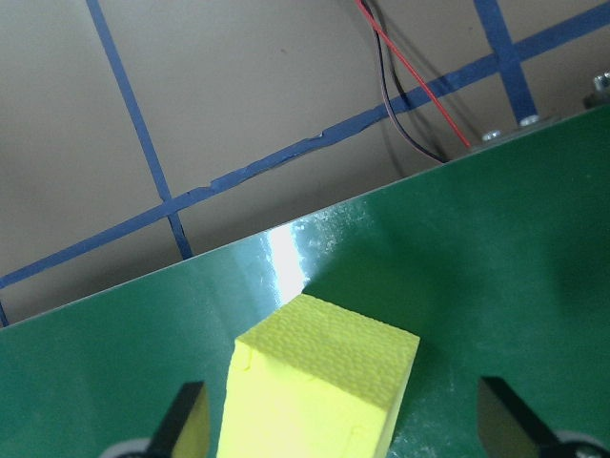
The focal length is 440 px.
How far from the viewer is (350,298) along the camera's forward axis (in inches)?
7.99

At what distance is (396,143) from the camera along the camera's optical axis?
0.252 m

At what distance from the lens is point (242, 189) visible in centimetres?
29.7

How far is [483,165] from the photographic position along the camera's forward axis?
0.171 meters

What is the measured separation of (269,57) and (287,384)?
202 mm

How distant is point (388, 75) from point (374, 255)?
11.2cm

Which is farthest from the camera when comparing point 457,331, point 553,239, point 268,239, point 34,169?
point 34,169

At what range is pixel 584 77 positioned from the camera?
0.212 m

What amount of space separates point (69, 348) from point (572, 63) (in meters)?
0.333

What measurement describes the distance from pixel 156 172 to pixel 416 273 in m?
0.217

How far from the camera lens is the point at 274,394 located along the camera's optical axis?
15.6 centimetres

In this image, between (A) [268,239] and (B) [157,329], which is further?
(B) [157,329]

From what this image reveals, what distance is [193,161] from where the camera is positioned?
0.310 m

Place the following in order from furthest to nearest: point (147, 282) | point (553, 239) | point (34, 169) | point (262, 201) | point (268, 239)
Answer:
1. point (34, 169)
2. point (262, 201)
3. point (147, 282)
4. point (268, 239)
5. point (553, 239)

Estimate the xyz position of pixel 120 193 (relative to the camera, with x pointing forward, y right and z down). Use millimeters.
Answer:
(342, -146, -27)

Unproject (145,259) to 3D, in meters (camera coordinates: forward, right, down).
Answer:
(0.342, -0.127, 0.024)

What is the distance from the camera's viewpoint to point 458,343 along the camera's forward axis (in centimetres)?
18.6

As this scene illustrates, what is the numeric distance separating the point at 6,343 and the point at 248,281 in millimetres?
213

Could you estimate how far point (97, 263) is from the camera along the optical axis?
1.195ft

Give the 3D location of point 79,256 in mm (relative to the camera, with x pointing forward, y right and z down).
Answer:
(371, -193, 23)

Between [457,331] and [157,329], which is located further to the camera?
[157,329]

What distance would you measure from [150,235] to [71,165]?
93 millimetres

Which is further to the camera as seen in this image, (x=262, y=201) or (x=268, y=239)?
(x=262, y=201)
